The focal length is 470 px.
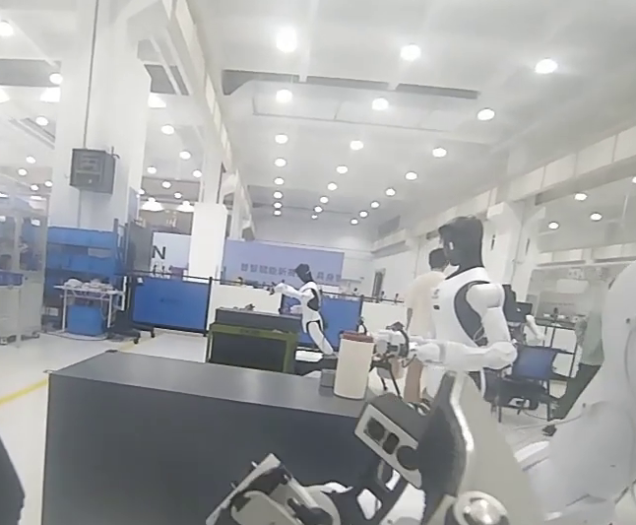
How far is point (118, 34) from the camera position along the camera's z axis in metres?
6.322

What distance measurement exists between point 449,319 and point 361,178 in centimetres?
608.3

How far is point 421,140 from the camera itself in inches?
329.52

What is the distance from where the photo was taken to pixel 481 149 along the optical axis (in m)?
8.418

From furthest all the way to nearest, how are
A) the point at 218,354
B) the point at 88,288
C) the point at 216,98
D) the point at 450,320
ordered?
1. the point at 216,98
2. the point at 88,288
3. the point at 218,354
4. the point at 450,320

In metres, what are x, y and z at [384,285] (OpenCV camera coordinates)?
(0.989, 0.360, 7.575)

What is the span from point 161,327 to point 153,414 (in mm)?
6211

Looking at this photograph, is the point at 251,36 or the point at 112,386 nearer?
the point at 112,386

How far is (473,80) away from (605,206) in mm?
2624

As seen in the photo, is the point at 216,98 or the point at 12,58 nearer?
the point at 12,58

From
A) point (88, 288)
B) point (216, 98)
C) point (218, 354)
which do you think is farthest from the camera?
point (216, 98)

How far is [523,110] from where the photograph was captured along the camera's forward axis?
8.183 m

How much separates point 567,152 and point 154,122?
20.603ft

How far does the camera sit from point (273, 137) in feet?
27.087

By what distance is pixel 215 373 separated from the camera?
46.00 inches

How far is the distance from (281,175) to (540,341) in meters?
4.577

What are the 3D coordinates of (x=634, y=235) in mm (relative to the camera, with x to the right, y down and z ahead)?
(4243, -314, 7367)

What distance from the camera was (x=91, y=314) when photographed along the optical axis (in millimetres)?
6137

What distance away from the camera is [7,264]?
17.610ft

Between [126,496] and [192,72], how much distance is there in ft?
23.936

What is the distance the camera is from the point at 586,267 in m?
7.163

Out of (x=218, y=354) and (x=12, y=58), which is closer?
(x=218, y=354)

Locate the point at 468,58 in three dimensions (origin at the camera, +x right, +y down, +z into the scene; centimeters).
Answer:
(202.9, -278.6, 763.6)
